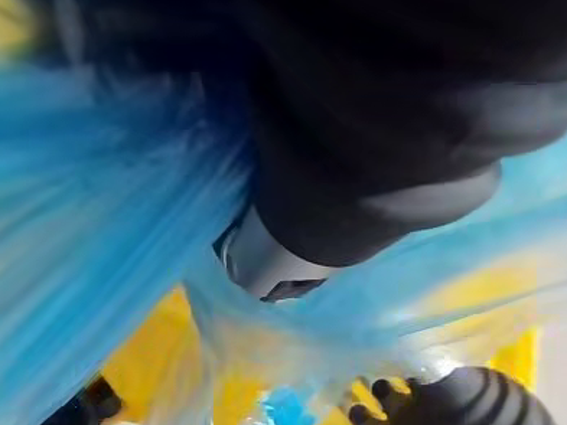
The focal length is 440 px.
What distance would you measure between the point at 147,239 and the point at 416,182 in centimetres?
7.6

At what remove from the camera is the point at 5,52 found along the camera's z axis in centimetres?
10.7

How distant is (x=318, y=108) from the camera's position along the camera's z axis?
0.082 meters

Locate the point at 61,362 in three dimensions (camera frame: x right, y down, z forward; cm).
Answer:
(-6.6, 4.5, 12.9)

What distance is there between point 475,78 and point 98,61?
0.289 ft

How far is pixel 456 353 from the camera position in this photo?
20.7 centimetres

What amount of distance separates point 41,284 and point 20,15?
0.228ft

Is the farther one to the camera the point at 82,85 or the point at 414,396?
the point at 414,396

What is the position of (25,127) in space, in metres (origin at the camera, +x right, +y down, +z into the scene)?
(-0.069, -0.023, 0.116)

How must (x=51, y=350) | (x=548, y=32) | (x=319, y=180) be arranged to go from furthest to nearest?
(x=51, y=350), (x=319, y=180), (x=548, y=32)

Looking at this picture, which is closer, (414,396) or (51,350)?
(51,350)

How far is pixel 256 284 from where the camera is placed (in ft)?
0.319

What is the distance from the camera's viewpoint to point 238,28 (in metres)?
0.062

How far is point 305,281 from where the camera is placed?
102 mm

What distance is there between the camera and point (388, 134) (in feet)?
0.260

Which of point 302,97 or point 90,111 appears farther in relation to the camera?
point 90,111

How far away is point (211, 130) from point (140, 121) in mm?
23

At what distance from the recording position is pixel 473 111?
7.4 centimetres

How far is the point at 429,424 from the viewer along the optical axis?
0.190 m

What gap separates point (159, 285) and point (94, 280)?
0.019 m

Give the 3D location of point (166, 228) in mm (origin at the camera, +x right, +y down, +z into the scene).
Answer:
(-33, 5, 124)

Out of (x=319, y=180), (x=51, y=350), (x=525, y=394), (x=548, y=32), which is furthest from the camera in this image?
(x=525, y=394)
